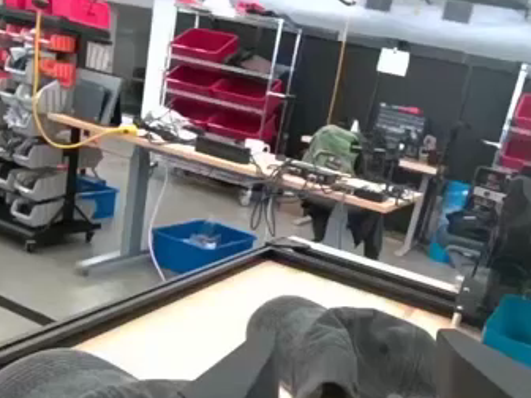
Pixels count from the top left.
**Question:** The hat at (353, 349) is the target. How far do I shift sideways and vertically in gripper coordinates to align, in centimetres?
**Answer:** Right: 2.6 centimetres, down: 18.2 centimetres

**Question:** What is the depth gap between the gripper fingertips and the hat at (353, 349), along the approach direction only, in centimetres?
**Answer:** Around 33.0 centimetres

